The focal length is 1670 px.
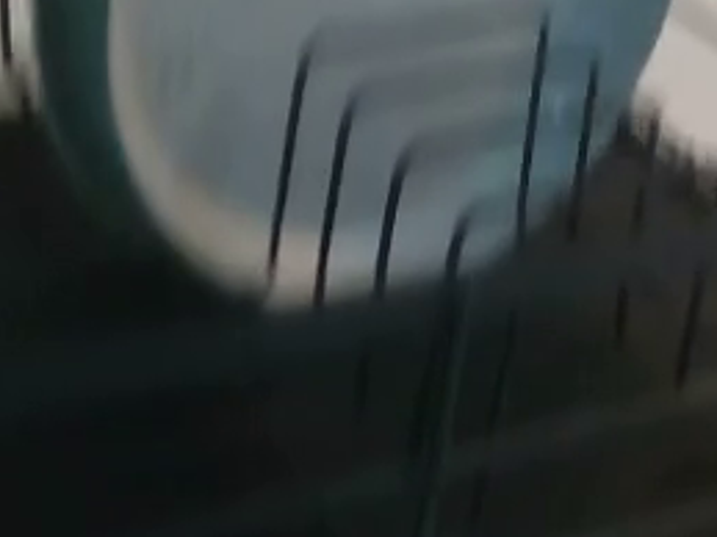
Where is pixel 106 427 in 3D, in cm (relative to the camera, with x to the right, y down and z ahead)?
(-7.3, 4.6, 47.8)

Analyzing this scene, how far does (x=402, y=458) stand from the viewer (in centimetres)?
47.3

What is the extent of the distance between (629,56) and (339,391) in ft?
0.416

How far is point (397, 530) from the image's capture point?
449 mm

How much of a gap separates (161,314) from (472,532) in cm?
12.6

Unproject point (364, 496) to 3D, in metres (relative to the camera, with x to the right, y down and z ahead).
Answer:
(0.002, 0.062, 0.455)

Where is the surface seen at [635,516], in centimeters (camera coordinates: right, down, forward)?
(7.6, 6.8, 46.0)

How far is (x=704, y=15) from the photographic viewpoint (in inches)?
31.65

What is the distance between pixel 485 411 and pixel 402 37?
11.4 centimetres

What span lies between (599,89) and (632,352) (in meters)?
0.091

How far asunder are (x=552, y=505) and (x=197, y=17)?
0.163 metres

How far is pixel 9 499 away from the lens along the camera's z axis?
45.2 centimetres

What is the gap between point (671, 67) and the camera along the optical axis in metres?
0.752

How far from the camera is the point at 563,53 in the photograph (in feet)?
1.570

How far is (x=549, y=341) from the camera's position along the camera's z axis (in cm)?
53.2

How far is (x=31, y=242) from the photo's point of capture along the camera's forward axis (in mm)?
546

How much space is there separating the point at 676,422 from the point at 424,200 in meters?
0.100

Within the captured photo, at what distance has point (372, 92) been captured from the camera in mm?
462
